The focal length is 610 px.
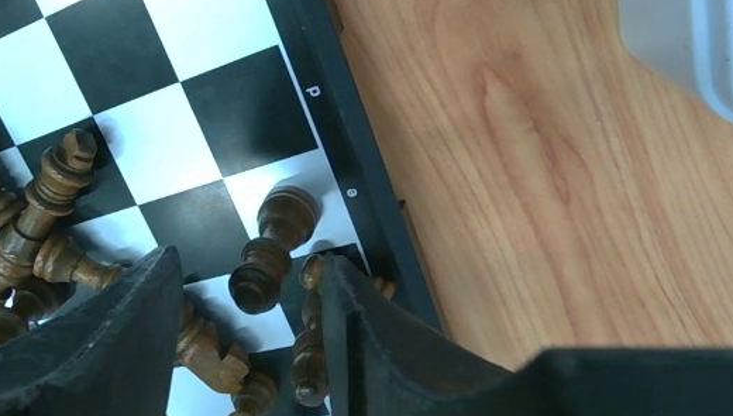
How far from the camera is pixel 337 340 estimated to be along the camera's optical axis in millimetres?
123

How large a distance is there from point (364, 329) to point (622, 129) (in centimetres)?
12.2

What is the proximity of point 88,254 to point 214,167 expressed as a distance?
6.0cm

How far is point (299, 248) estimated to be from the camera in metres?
0.189

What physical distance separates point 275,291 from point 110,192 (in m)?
0.076

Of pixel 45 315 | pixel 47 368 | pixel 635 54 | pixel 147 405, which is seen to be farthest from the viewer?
pixel 45 315

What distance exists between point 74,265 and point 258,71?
3.47 inches

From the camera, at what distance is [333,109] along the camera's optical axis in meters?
0.169

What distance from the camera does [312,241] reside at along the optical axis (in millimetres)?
187

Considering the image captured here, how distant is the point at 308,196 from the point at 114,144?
6.3 cm

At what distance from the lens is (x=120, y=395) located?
9.2cm

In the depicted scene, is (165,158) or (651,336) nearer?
(165,158)

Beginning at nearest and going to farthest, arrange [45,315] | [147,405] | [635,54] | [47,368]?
[47,368] < [147,405] < [635,54] < [45,315]

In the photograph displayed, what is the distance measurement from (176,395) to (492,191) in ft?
0.444

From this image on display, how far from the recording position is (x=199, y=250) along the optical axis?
0.192 m

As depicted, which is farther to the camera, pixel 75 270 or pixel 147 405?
pixel 75 270

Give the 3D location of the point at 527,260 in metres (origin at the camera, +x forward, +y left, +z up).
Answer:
(0.202, -0.050, -0.016)

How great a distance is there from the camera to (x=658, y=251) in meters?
0.198

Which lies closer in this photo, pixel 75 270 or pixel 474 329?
pixel 75 270

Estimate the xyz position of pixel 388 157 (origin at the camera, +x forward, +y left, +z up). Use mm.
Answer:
(191, -6, 16)

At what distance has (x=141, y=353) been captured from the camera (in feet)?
0.350

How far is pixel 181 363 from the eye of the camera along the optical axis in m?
0.195

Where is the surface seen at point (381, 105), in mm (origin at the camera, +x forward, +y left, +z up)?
(184, -4, 31)
